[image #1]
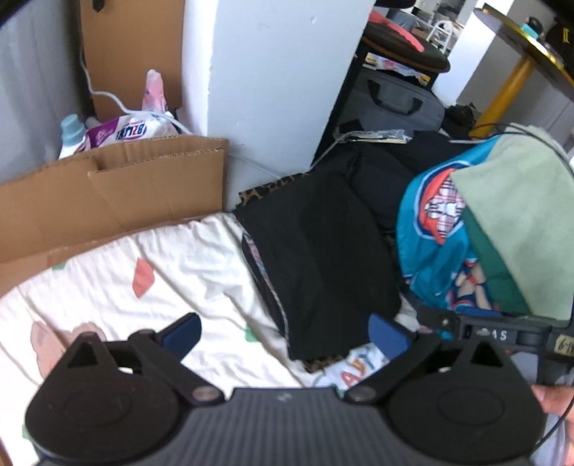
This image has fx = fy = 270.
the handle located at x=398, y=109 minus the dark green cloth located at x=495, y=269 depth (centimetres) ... 32
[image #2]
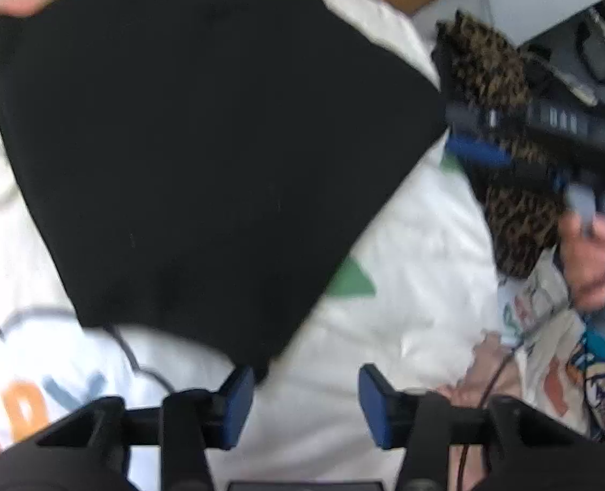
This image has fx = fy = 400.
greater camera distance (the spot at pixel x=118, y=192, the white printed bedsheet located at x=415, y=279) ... white printed bedsheet located at x=415, y=279
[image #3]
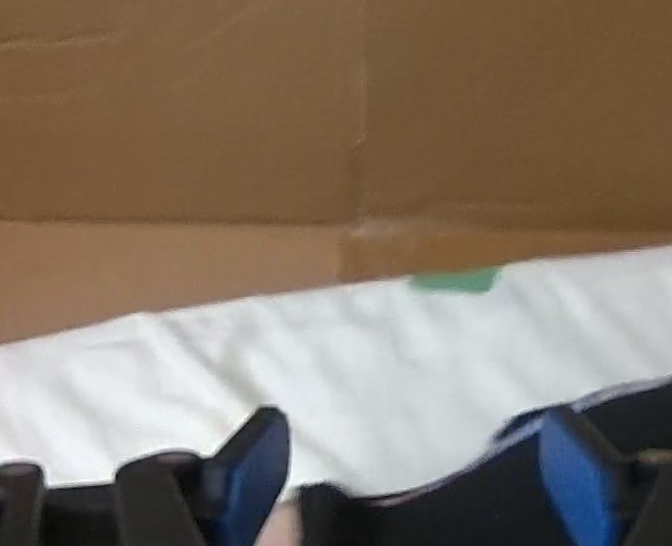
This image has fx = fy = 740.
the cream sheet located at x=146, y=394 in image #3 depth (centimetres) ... 28
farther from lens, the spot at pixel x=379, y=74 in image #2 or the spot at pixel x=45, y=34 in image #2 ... spot at pixel x=379, y=74 in image #2
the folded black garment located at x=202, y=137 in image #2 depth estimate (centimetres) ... 22
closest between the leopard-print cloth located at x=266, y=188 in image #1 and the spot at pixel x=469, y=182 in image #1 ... spot at pixel x=469, y=182 in image #1
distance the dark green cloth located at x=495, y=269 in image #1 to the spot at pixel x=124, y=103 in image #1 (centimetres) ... 86
